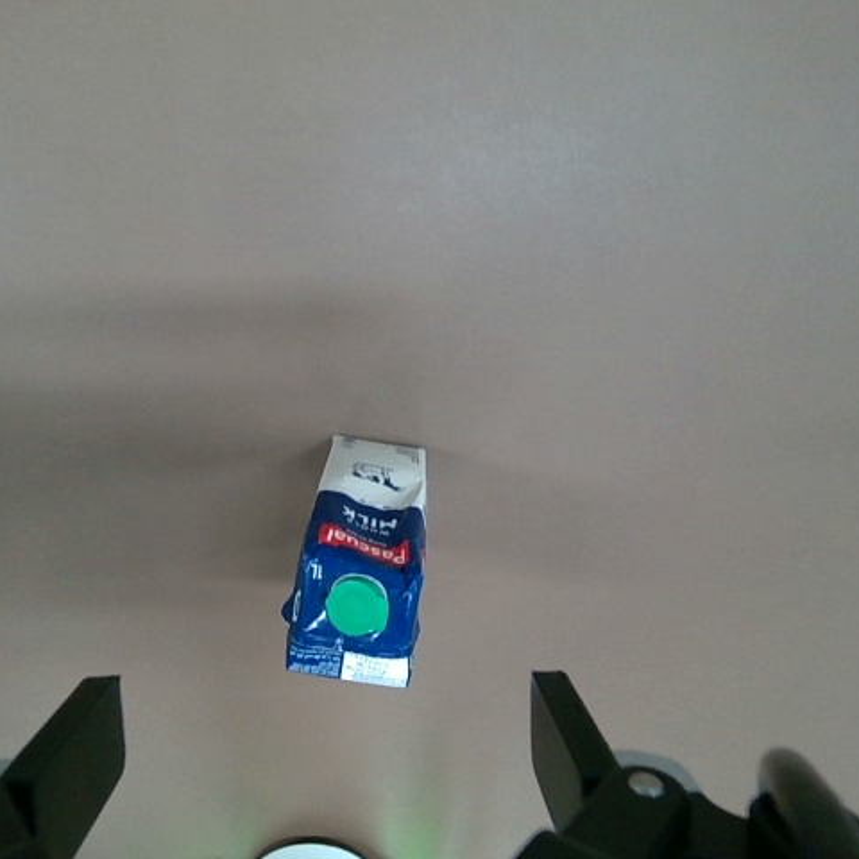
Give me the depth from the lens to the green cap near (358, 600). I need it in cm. About 37.5 cm.
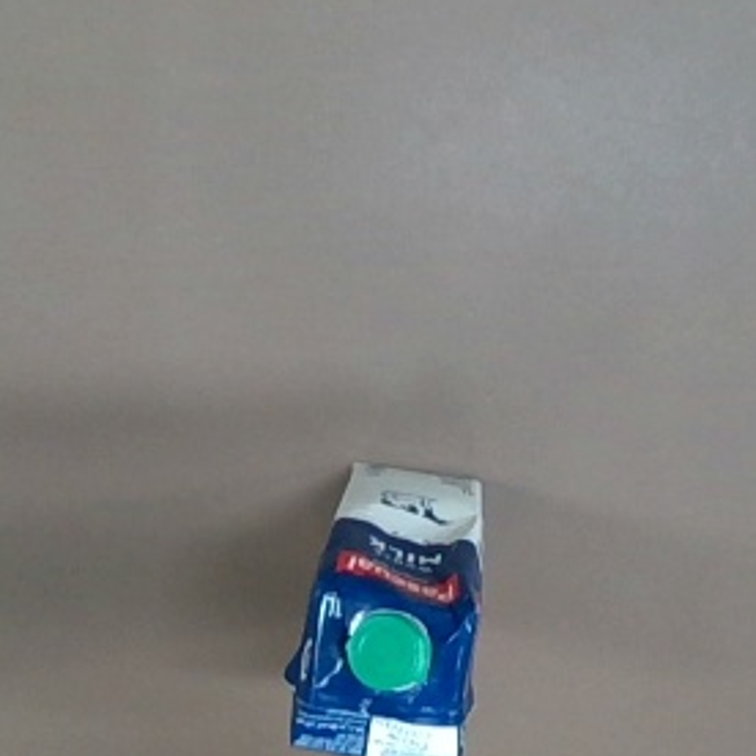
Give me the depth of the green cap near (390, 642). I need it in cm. About 42.6 cm.
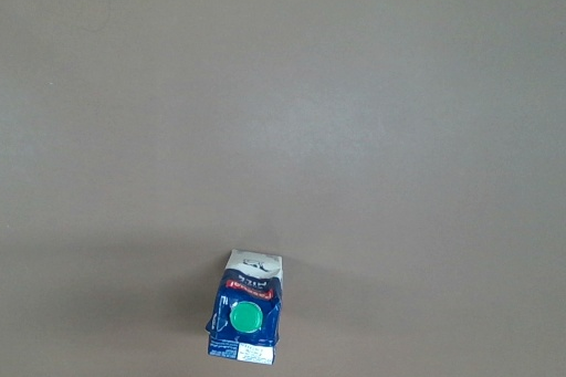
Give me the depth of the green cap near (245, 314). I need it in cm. About 44.6 cm.
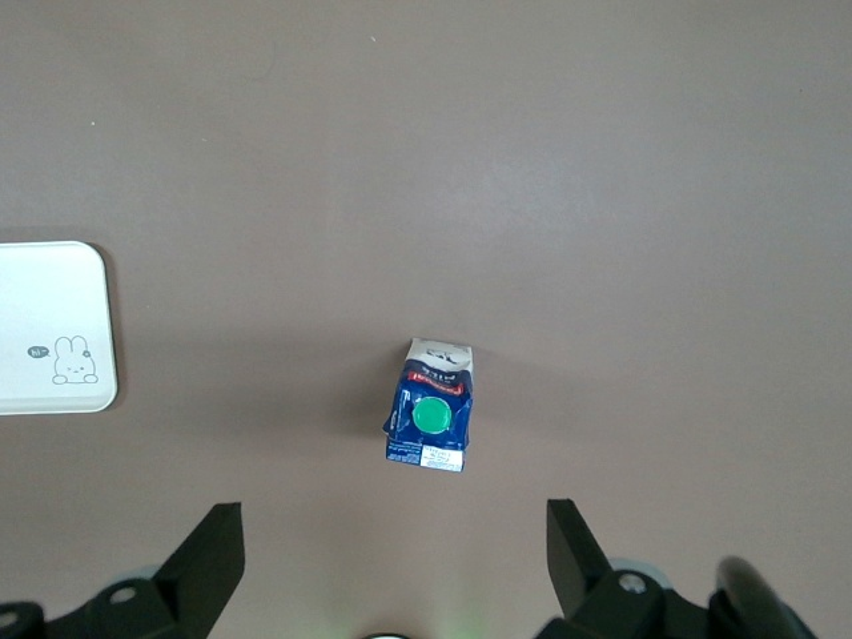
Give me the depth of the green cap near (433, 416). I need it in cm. About 45.5 cm.
